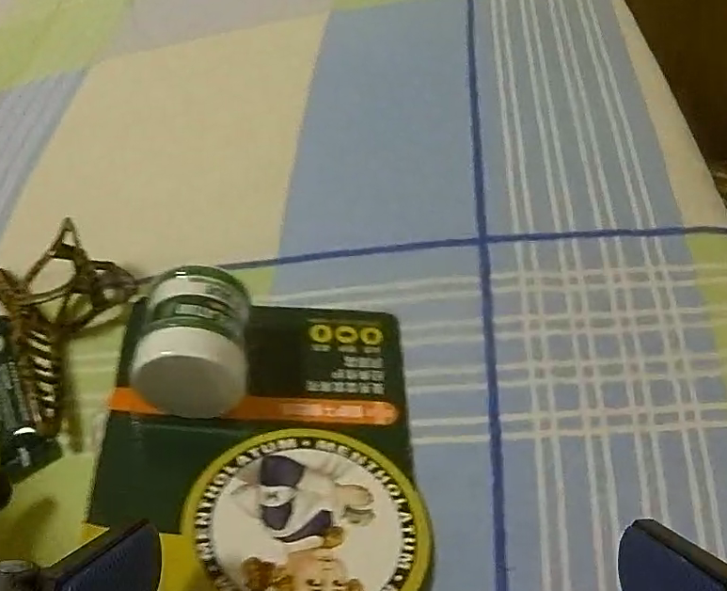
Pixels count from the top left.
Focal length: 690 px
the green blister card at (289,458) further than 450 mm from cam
no
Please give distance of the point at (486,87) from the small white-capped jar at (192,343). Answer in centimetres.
18.4 cm
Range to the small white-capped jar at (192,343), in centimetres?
18.1 cm
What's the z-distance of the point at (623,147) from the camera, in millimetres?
263 mm
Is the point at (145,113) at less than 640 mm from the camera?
yes
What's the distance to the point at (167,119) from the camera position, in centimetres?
32.8 cm
